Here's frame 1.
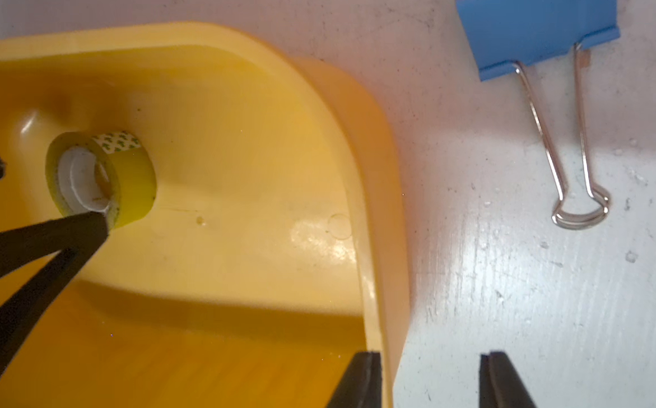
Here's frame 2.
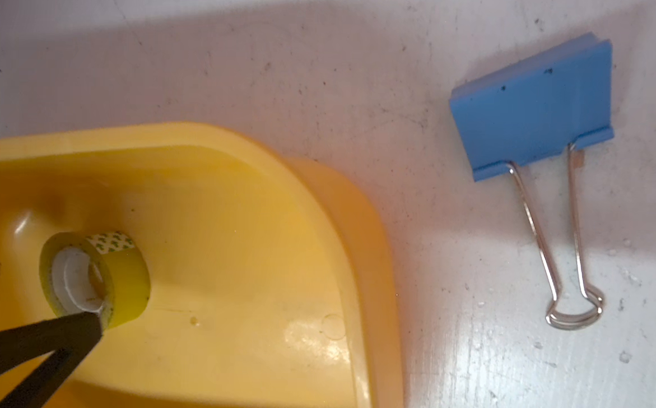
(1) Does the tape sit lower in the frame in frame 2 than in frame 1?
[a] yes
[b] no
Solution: [a]
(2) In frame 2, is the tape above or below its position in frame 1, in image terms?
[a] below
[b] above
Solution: [a]
